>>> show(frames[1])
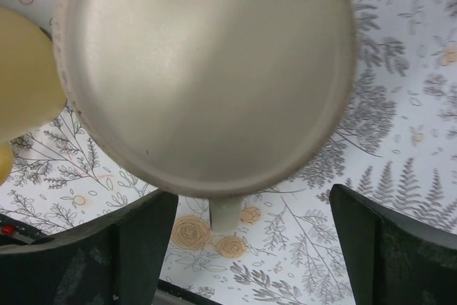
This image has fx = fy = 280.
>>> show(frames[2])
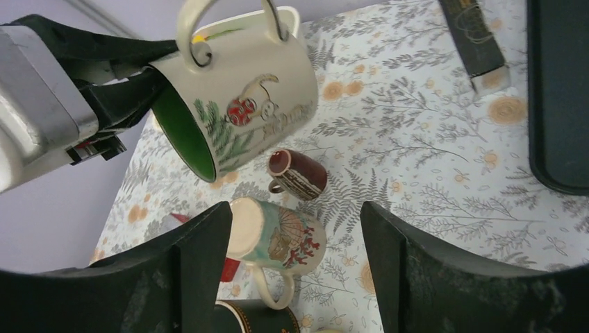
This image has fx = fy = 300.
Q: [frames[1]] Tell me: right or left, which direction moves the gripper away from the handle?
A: right
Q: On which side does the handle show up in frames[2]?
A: left
